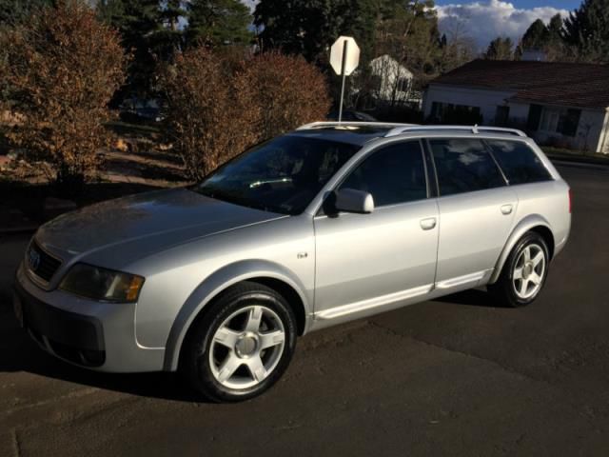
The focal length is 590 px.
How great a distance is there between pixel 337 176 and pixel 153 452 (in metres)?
2.13

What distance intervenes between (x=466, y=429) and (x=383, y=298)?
3.90ft

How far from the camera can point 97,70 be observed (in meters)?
8.01

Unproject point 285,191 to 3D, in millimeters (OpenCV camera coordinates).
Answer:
(-134, -264, 4219)

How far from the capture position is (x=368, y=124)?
5.36m

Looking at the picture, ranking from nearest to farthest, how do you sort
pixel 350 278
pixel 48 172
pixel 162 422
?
pixel 162 422 < pixel 350 278 < pixel 48 172

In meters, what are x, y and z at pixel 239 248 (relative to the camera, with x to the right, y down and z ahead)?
(-0.39, 0.12, 3.53)

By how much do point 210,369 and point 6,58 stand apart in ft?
22.0

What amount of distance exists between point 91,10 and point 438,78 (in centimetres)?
3852

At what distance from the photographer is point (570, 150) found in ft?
105

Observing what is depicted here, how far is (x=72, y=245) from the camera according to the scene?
11.4 feet

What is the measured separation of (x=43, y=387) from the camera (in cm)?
363

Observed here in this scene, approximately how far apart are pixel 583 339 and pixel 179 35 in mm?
32085

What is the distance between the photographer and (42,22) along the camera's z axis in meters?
7.91

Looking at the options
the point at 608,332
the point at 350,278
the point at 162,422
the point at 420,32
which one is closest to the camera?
the point at 162,422

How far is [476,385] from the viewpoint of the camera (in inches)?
157

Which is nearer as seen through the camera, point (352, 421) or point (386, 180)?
point (352, 421)

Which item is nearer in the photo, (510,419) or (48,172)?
(510,419)

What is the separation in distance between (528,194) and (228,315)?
322 centimetres

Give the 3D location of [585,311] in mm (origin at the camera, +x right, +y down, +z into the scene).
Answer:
(2696, 798, 5609)

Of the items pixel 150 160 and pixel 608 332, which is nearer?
pixel 608 332

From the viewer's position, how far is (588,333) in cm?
504

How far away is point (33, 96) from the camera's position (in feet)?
25.4
